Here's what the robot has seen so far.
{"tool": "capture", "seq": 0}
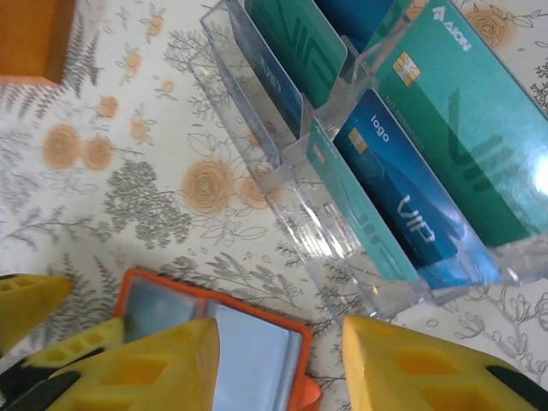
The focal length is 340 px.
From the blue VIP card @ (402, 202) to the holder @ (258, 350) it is 14.1cm.
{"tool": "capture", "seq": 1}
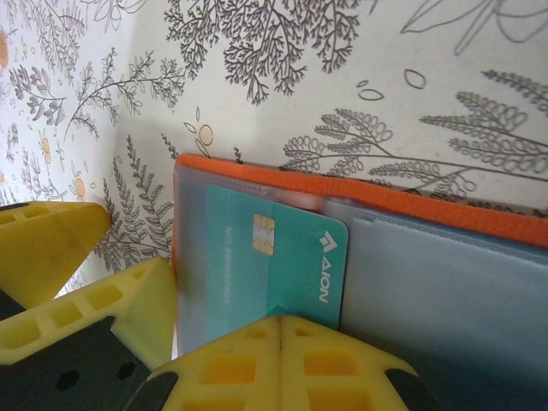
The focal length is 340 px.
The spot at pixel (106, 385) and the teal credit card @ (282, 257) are 6.6cm apart.
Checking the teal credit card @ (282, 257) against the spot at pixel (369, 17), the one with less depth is the spot at pixel (369, 17).
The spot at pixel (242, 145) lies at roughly 10.8cm from the camera.
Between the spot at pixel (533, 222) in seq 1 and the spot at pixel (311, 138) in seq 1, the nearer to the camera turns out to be the spot at pixel (533, 222) in seq 1.
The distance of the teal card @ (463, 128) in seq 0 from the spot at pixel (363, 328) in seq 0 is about 8.4cm.
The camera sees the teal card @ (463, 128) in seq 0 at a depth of 12.0cm.
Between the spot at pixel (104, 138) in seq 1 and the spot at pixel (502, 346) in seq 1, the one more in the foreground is the spot at pixel (502, 346) in seq 1.
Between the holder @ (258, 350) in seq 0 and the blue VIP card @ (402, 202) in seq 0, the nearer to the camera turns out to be the blue VIP card.
